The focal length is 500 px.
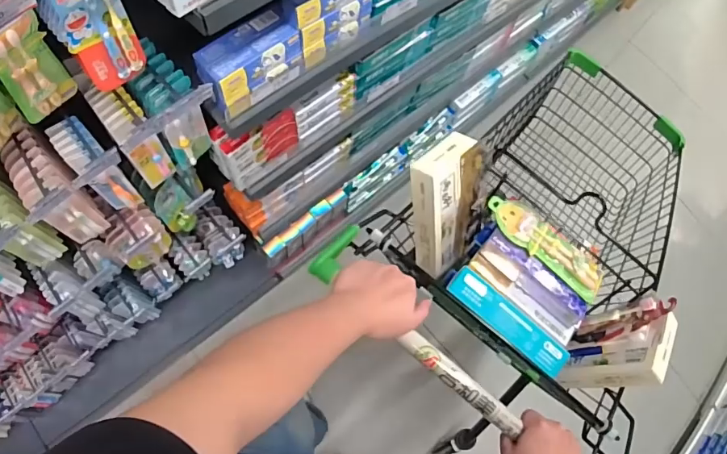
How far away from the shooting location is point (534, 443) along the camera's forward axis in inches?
20.72

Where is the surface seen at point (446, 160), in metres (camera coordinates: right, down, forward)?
(0.122, -0.097, 0.716)

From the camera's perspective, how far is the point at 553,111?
1.183m

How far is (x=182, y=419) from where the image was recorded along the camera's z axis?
0.272 metres

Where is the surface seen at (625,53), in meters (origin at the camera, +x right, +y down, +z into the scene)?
(1.207, -0.760, 1.921)

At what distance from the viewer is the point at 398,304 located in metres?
0.554

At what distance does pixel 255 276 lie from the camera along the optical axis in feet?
4.480

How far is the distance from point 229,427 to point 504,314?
1.557 ft

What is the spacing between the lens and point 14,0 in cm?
33.9

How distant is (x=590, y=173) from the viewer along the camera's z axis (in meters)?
1.206

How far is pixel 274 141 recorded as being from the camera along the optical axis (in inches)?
36.61

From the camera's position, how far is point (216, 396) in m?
0.302

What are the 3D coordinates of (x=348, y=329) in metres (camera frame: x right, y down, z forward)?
(-0.014, 0.101, 0.486)
